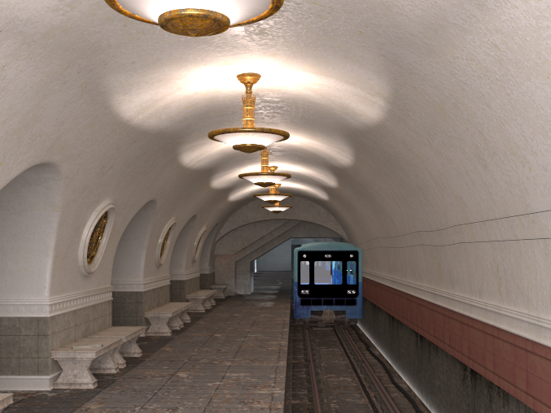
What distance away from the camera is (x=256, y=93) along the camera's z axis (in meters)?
10.0

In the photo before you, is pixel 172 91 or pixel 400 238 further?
pixel 400 238

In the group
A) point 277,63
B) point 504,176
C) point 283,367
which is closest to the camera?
point 504,176

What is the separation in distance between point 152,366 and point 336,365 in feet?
26.7

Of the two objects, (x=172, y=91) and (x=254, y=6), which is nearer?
(x=254, y=6)

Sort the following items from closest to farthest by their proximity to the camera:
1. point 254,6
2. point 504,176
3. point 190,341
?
point 254,6
point 504,176
point 190,341

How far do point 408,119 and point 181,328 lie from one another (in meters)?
10.2

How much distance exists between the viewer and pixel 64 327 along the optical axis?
10.2 m

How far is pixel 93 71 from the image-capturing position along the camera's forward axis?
710cm

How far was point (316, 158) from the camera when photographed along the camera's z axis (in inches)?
615

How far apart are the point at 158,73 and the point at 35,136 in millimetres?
1551

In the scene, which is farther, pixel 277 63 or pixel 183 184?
pixel 183 184

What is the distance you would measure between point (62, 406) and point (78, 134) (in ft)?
10.6

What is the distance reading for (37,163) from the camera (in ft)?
25.7

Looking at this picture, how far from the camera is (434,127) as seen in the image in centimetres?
783

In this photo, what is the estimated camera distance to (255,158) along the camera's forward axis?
16.7 metres

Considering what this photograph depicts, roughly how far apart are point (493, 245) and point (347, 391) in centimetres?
795

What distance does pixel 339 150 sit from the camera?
13.3 meters

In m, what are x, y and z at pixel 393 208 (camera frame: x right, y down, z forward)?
(2.27, 0.04, 13.88)

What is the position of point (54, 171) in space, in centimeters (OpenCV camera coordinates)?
(-263, -42, 861)

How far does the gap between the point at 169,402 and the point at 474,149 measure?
4634 mm

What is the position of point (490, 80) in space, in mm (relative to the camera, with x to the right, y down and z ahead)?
(1663, -971, 5650)

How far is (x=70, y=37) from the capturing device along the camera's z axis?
6.13 metres
